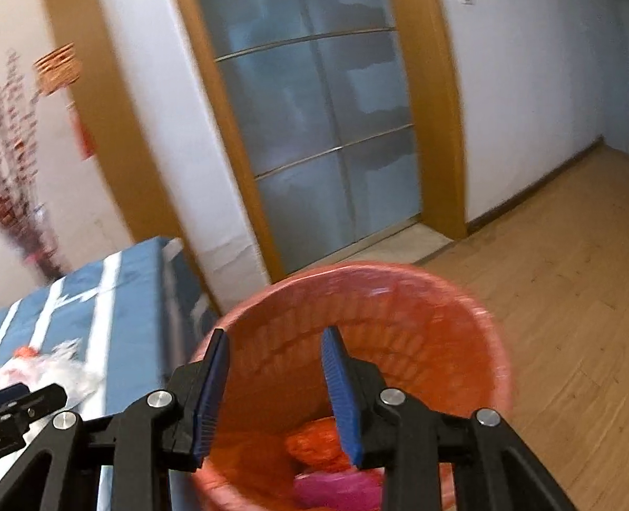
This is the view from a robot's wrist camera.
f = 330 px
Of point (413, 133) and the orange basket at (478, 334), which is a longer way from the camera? I think point (413, 133).
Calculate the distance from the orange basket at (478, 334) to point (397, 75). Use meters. 1.476 meters or so.
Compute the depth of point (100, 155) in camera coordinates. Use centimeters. It's about 73.0 centimeters away.
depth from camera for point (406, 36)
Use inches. I'd say 47.3 inches.
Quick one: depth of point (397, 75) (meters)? Looks like 1.366 meters.
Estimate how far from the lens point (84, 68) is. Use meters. Approximately 0.601 meters.
